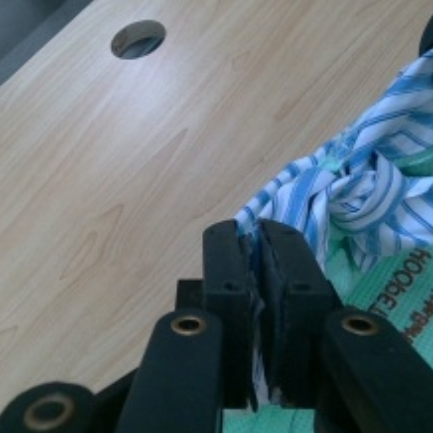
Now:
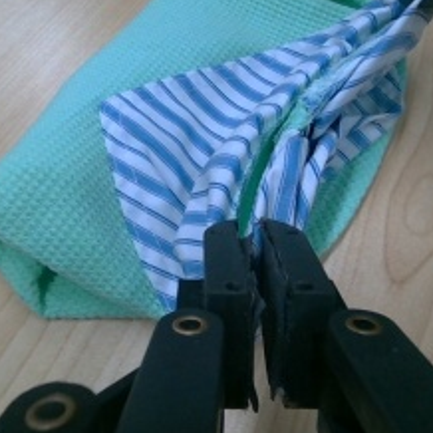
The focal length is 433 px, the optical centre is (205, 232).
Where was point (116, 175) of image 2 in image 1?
hidden
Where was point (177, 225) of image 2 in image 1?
out of view
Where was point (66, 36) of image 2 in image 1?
hidden
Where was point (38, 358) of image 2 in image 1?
out of view
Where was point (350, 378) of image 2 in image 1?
on the gripper
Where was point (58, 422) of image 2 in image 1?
on the gripper
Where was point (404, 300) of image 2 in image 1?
out of view
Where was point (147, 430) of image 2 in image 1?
on the gripper
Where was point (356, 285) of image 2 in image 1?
out of view
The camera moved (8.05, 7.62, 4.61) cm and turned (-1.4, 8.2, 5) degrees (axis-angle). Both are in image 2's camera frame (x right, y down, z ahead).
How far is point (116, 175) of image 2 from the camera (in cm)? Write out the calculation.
Same point in image 1: hidden, so can't triangulate
Depth by eye ≈ 12.9 cm
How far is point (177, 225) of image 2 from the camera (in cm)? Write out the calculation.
Same point in image 1: out of view, so can't triangulate
Depth by eye ≈ 12.9 cm
